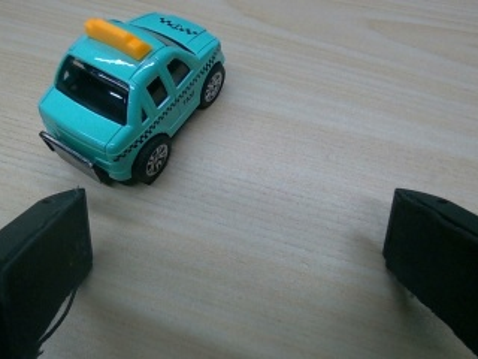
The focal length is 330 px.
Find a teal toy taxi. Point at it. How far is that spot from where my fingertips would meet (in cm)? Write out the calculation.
Where the fingertips would meet: at (234, 198), depth: about 11.2 cm
Teal toy taxi: at (142, 71), depth: about 9.0 cm
Ahead = object depth - fingertip depth = 9.0 - 11.2 = -2.2 cm
Right of the fingertips: about -2.7 cm
Down from the fingertips: about -3.6 cm
Total distance = sqrt(ahead^2 + right^2 + down^2) = sqrt((-2.2)^2 + (-2.7)^2 + (-3.6)^2) = 5.0 cm
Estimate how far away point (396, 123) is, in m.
0.122
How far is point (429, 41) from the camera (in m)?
0.143
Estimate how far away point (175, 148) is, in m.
0.118
